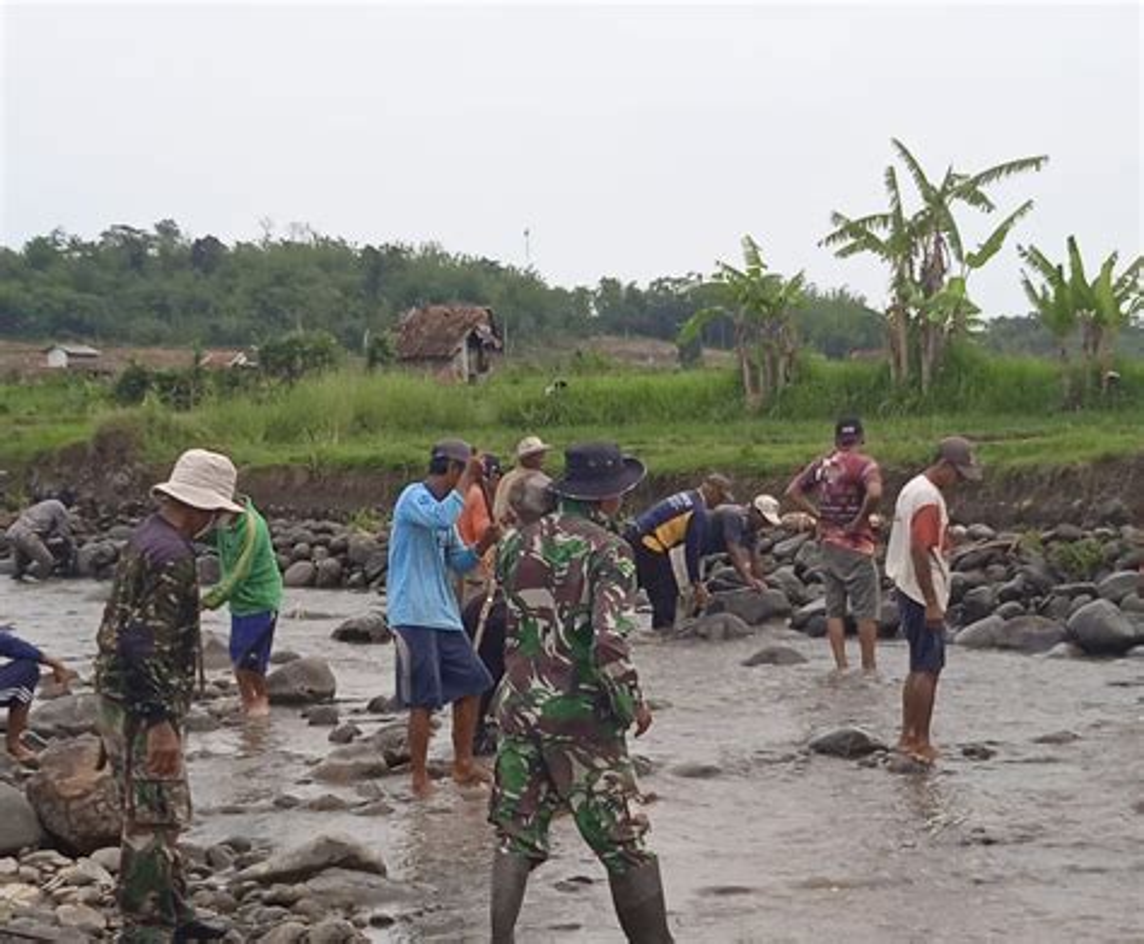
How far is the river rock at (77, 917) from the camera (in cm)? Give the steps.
Endpoints: (55, 909), (106, 925)
Physical span ≈ 20.0 cm
Span in the image = sqrt((106 - 55)^2 + (925 - 909)^2) = 53 px
Focal length ≈ 1740 px
Distance from the camera = focal length * physical span / span in the image = 1740 * 20.0 / 53 = 656.6 cm
